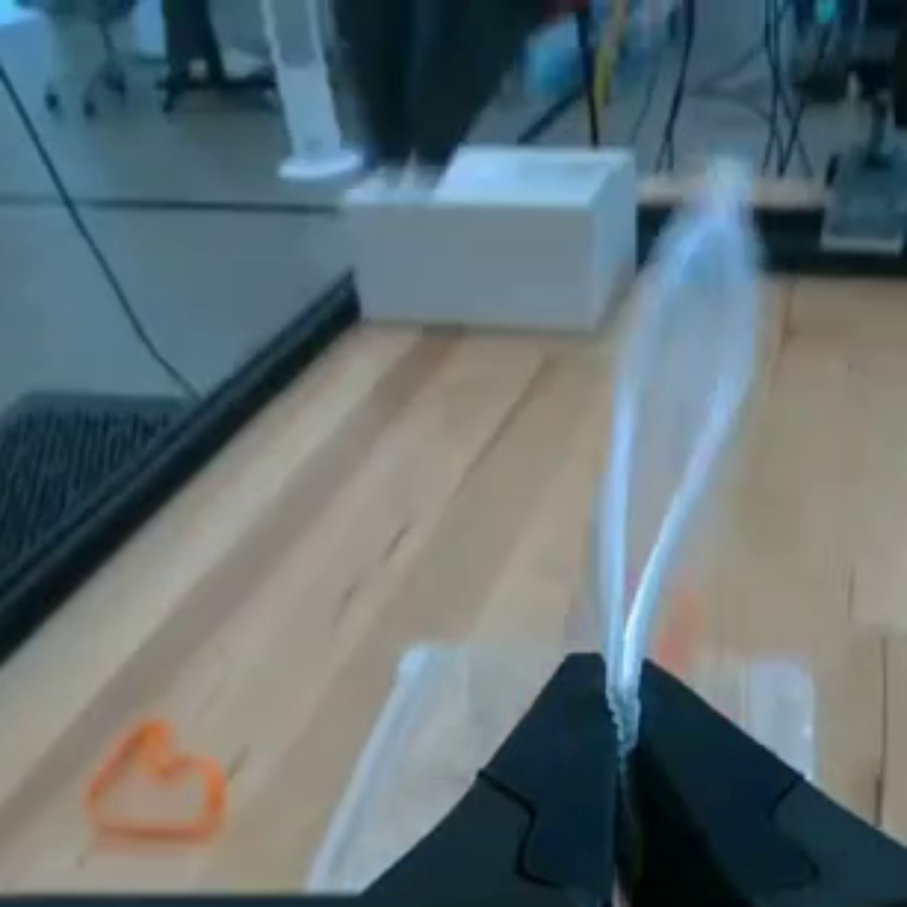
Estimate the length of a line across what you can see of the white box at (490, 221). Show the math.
Physical size ≈ 11.3 cm
Edges: (490, 149), (490, 323)
Size in pixels = 323 - 149 = 174 px
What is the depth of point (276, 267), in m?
2.750
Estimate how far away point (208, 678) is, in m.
0.378
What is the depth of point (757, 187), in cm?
72.0
